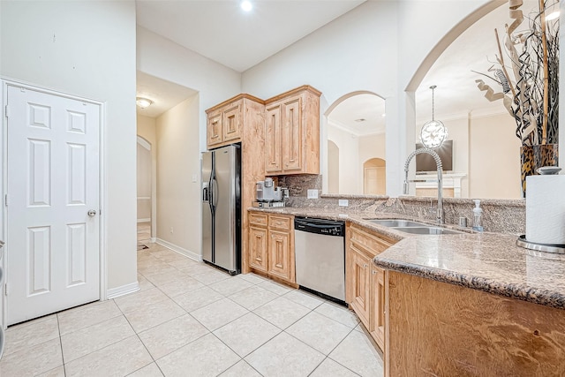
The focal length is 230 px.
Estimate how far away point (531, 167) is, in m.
1.16
